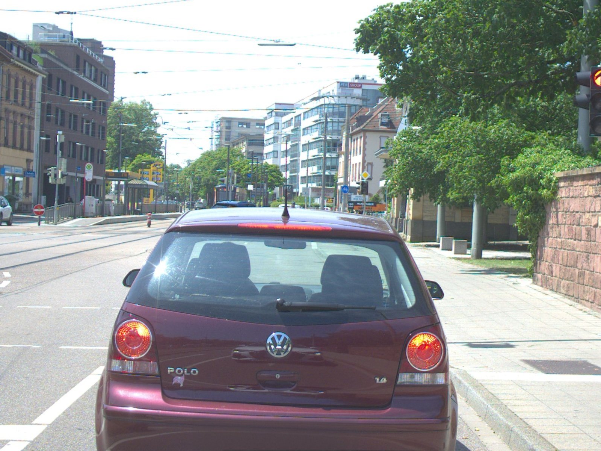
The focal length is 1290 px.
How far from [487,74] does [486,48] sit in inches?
28.1

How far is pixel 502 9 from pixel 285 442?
21.9 m

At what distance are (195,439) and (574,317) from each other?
13366 mm

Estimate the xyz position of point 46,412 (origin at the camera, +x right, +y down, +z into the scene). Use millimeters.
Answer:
(-1771, 1293, 8985)

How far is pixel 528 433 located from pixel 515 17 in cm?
1672

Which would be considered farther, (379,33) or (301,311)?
(379,33)

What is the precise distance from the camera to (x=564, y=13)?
26248 mm

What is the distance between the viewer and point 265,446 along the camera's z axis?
531 centimetres

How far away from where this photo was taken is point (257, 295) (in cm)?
671

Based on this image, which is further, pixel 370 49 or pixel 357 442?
pixel 370 49

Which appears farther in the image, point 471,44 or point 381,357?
point 471,44

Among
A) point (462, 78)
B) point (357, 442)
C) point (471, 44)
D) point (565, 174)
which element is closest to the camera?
point (357, 442)

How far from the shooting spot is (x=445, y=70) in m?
29.9

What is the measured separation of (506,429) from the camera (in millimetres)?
8857

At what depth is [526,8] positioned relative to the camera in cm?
2442

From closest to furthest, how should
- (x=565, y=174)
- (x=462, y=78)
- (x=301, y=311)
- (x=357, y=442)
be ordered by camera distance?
(x=357, y=442)
(x=301, y=311)
(x=565, y=174)
(x=462, y=78)

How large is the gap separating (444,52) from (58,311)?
13154mm

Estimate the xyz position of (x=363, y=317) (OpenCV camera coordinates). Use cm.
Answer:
(29, 42, 592)

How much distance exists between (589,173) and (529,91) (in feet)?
45.2

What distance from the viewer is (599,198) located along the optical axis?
19.5 metres

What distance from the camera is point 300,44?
192 ft

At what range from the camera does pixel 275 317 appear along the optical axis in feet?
17.8

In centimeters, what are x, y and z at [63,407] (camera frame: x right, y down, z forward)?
(-165, 126, 900)
